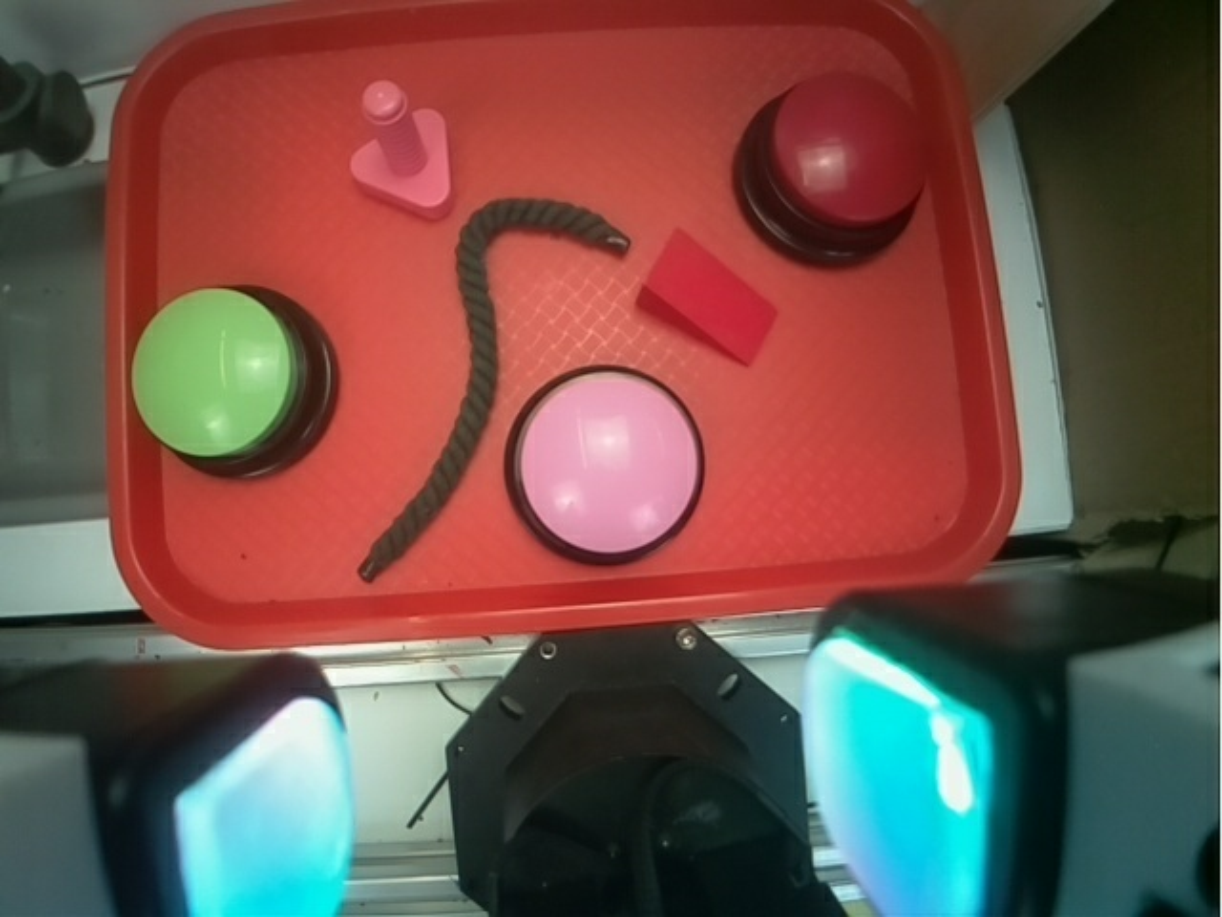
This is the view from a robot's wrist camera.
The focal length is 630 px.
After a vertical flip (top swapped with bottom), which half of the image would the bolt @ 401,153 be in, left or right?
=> Left.
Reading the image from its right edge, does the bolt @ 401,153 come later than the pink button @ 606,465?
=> Yes.
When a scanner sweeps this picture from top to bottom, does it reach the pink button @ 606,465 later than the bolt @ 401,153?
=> Yes.
